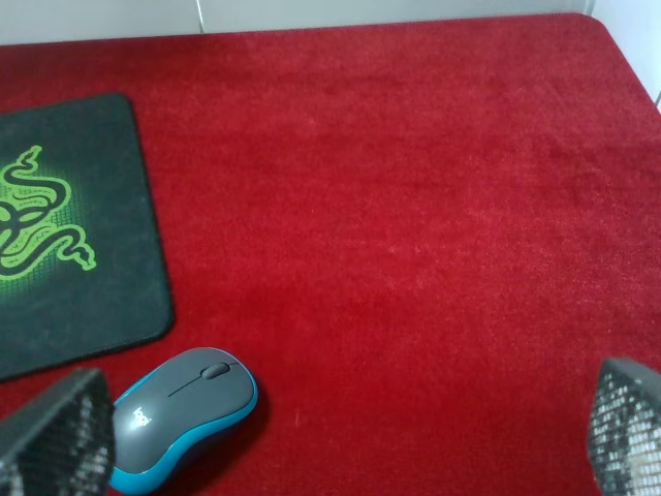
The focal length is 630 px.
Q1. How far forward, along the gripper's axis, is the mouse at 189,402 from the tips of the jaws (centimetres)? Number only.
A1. 19.4

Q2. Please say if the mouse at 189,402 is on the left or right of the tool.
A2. left

